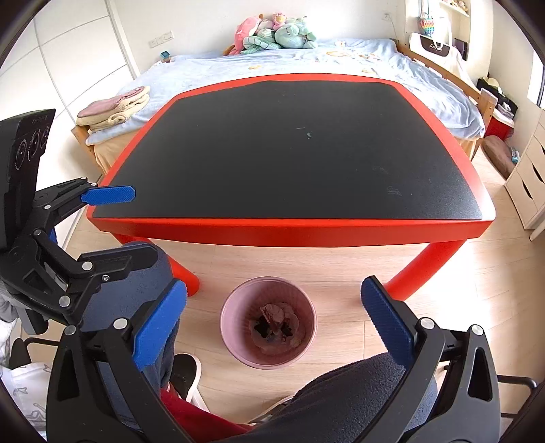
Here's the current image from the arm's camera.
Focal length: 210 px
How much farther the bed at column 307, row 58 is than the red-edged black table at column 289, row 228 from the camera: 61.1cm.
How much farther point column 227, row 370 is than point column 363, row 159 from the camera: 25.2cm.
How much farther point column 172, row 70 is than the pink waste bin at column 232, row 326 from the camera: 50.3cm.
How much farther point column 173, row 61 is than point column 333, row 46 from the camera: 17.9cm.
